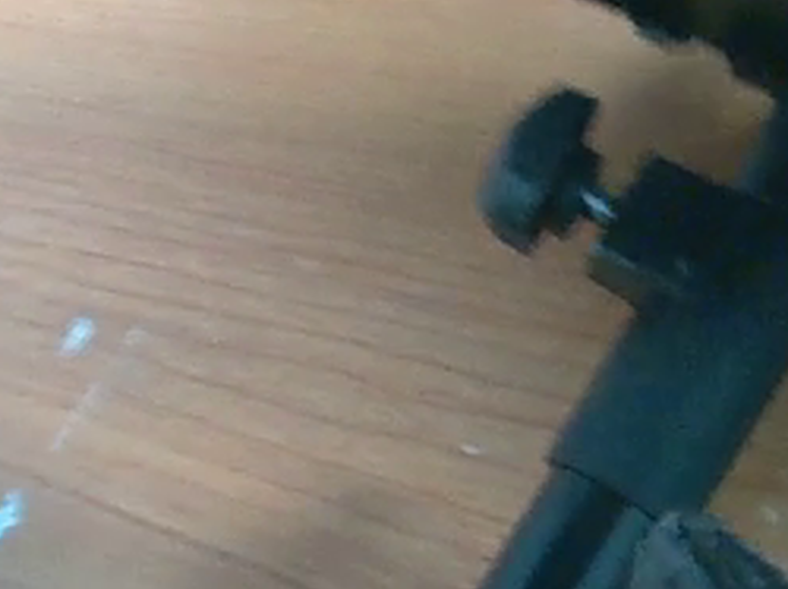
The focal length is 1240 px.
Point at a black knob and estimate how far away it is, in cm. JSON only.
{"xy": [540, 190], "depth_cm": 18.5}
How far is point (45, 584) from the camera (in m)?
0.224
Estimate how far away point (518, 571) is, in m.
0.165
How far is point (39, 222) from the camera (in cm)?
26.5
